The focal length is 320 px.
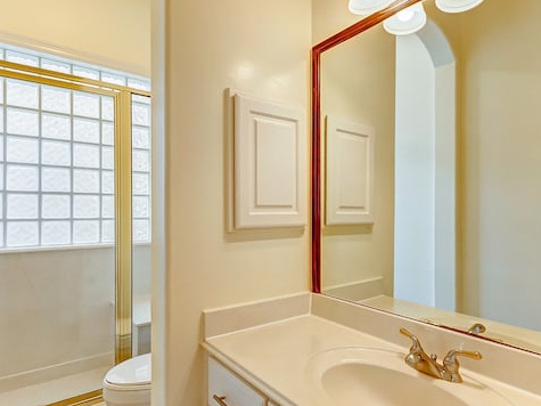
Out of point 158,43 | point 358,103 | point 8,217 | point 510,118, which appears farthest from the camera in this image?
point 8,217

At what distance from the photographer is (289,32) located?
128 centimetres

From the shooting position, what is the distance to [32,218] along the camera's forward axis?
211 centimetres

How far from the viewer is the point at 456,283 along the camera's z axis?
0.94m

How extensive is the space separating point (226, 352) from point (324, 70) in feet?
3.57

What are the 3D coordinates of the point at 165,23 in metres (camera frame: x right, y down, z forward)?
(-0.33, -0.56, 1.01)

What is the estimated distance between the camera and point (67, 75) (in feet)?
6.32

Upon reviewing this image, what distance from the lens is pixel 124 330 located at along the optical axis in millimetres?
2124

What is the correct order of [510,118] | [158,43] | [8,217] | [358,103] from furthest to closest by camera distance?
1. [8,217]
2. [358,103]
3. [158,43]
4. [510,118]

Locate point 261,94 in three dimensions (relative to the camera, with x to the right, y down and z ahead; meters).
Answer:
(-0.03, -0.40, 1.19)

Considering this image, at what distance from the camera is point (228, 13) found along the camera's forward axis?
3.67 ft

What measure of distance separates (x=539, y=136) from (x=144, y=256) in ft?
7.31

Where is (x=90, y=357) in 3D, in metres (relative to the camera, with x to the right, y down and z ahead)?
(-1.18, 1.02, 2.14)

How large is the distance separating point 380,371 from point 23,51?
2.59 metres

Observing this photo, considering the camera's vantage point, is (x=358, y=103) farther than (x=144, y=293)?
No

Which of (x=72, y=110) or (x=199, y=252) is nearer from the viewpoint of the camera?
(x=199, y=252)

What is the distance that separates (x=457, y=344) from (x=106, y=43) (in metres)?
2.62

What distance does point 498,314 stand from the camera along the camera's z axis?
847mm

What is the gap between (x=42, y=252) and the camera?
2.10 metres

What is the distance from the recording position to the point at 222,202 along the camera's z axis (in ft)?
3.63

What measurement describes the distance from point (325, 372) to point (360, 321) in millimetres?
318

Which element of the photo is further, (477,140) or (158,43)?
(158,43)

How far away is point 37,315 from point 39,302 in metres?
0.08
